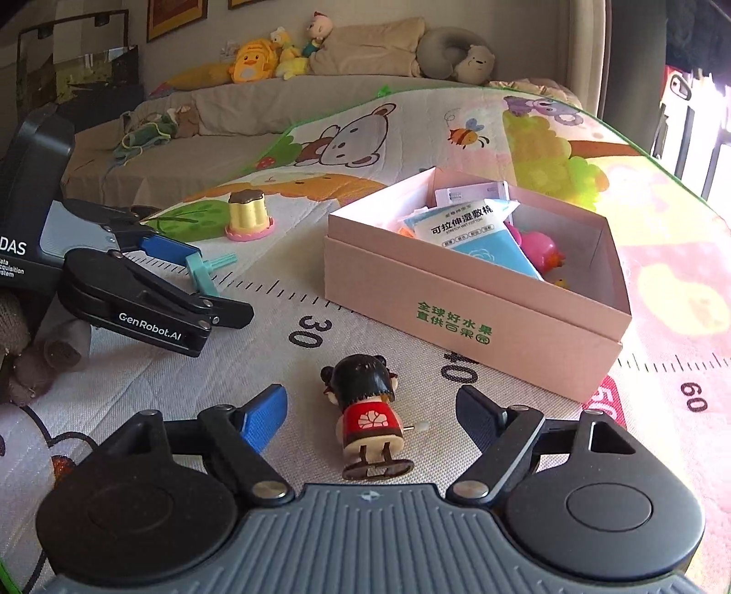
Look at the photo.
Q: Point to an upright doll.
A: (368,406)
Q: Work out how far pixel (569,429) is from the camera's viewpoint. Answer in a sentence.
A: Relative to the camera, pixel (569,429) sits at a depth of 0.078 m.
Q: If you stretched a string from pixel (638,427) straight to pixel (148,282), how long would it be? Answer in a sentence.
A: The segment joining pixel (638,427) and pixel (148,282) has a length of 0.305 m.
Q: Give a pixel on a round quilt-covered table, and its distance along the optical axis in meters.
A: I don't see the round quilt-covered table anywhere in the frame.
